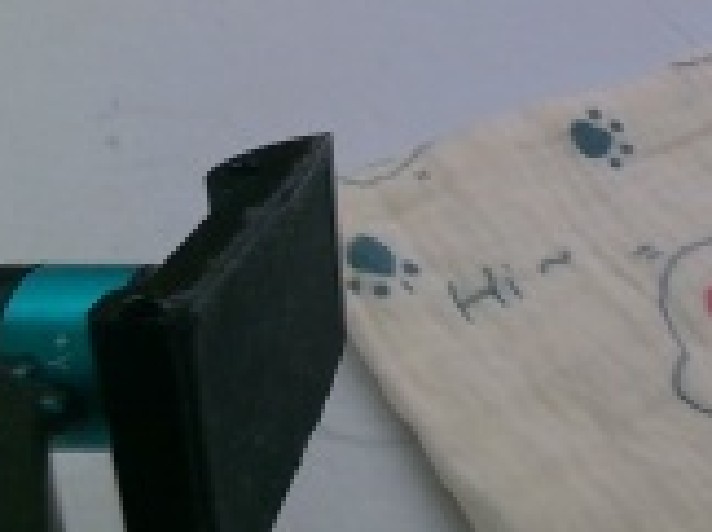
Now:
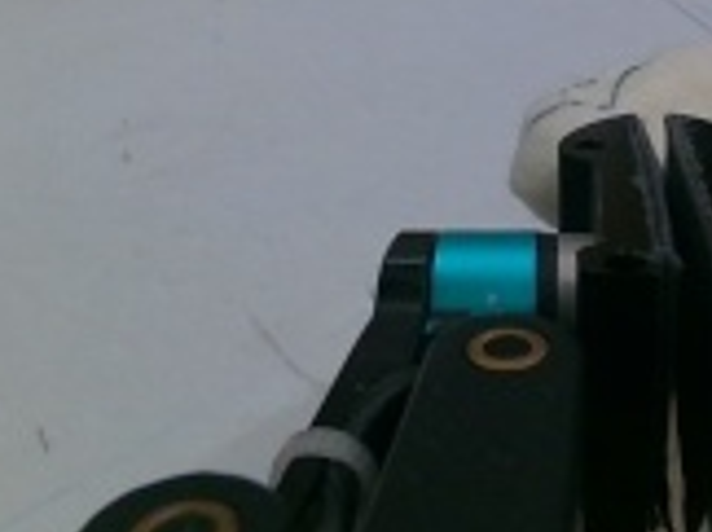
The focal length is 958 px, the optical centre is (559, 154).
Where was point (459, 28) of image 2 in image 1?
[474, 45]
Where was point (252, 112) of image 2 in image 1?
[250, 108]
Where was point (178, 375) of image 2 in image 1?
hidden
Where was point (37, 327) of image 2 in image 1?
out of view
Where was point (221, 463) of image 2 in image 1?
hidden
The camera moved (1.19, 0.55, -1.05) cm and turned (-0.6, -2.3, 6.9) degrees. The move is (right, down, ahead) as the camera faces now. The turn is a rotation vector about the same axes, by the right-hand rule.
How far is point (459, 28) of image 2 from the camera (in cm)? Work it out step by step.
Same point in image 1: (474, 45)
Lens distortion: small
With the camera's turn undone = (474, 45) rotated by (0.6, 2.3, -6.9) degrees = (499, 44)
Shift in x = 499 - 459 = 40 px
Pixels from centre = 499 - 559 = -60 px
Depth = (focal length * move right - pixels from centre * move ahead) / shift = (958 * 1.19 - (-60) * (-1.05)) / 40 = (1140.02 - 63) / 40 = 1077.02 / 40 = 26.9 cm
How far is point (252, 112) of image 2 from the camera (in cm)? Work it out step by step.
Same point in image 1: (250, 108)
Lens distortion: small
With the camera's turn undone = (250, 108) rotated by (0.6, 2.3, -6.9) degrees = (288, 133)
Shift in x = 288 - 252 = 36 px
Pixels from centre = 288 - 559 = -271 px
Depth = (focal length * move right - pixels from centre * move ahead) / shift = (958 * 1.19 - (-271) * (-1.05)) / 36 = (1140.02 - 284.55) / 36 = 855.47 / 36 = 23.8 cm
